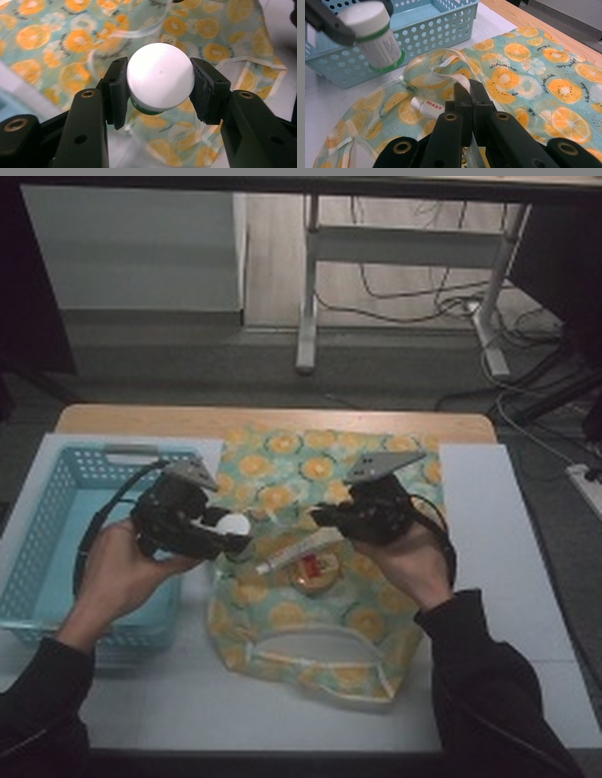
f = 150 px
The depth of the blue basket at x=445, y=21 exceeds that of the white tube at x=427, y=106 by 70 mm.
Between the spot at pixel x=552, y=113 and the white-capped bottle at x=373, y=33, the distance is 247 mm.
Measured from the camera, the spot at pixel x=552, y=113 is 222 mm away.
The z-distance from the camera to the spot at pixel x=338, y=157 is 195 mm.
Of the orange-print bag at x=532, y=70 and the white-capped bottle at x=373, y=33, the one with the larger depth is the orange-print bag.
